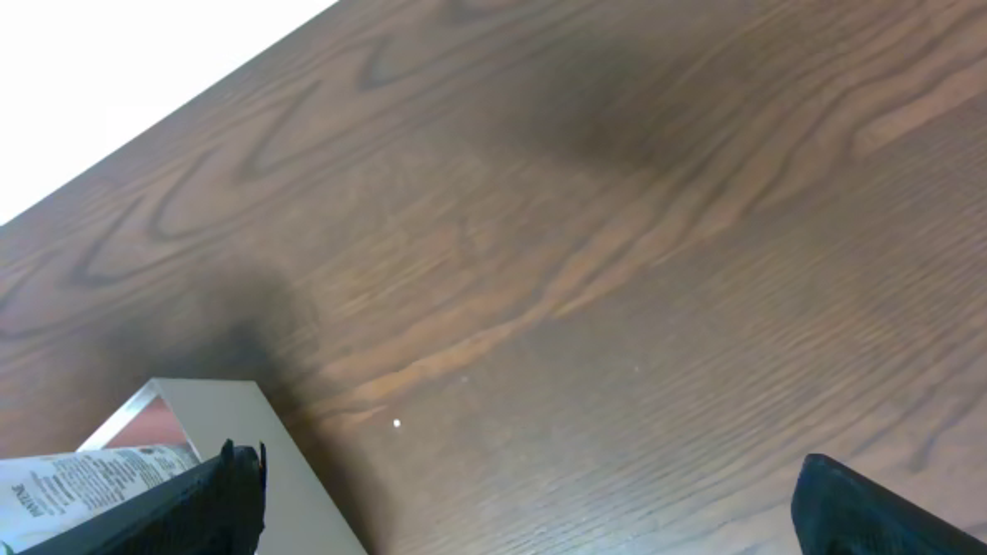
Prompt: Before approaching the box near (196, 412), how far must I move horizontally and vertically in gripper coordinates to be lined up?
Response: Left by 21.9cm; down by 14.5cm

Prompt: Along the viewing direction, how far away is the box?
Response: 35.3cm

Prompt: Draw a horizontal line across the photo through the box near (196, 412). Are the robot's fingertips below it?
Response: Yes

